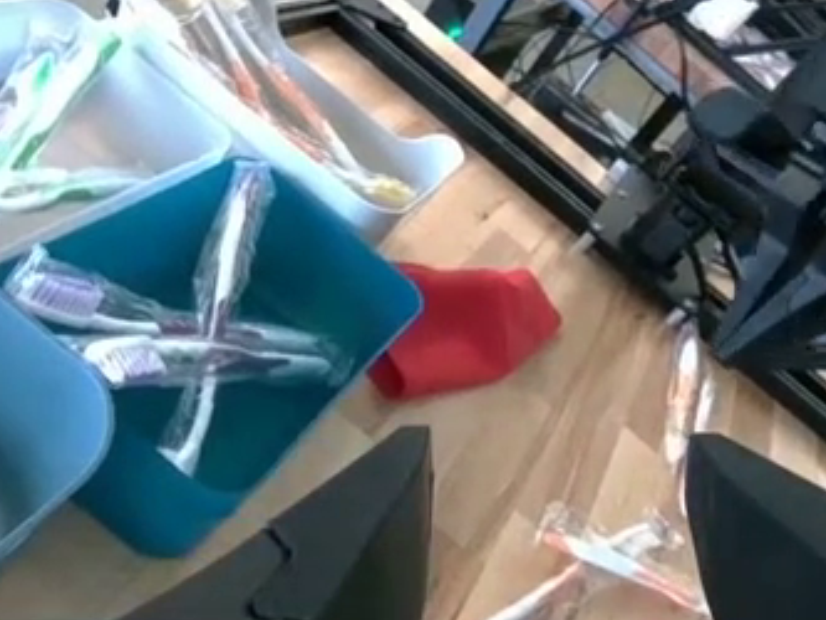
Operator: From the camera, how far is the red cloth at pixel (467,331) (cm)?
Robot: 51.6 centimetres.
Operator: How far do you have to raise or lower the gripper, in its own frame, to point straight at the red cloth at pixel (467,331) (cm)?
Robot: 11.7 centimetres down.
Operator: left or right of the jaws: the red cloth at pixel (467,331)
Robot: Left.
